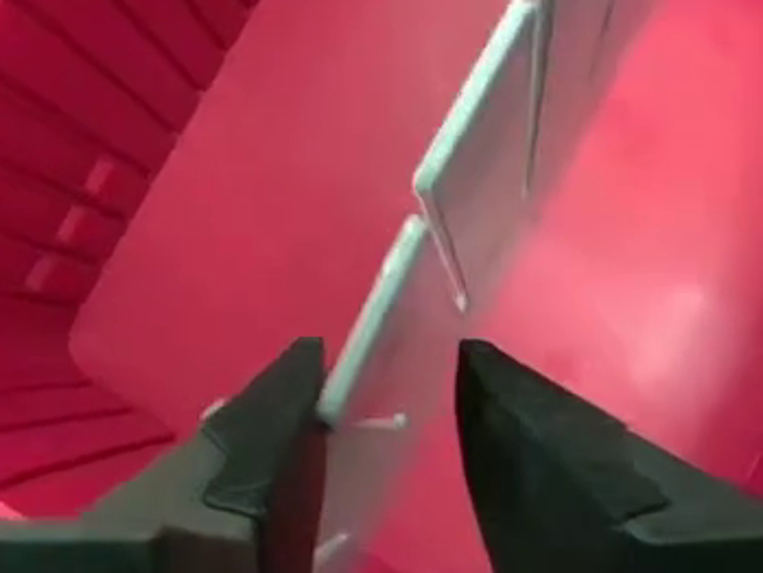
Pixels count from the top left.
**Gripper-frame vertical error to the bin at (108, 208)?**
6.8 centimetres down.

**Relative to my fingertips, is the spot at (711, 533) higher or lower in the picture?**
Lower.

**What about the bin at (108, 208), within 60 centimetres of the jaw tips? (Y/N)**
Y.

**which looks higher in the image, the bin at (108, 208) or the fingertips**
The bin at (108, 208).

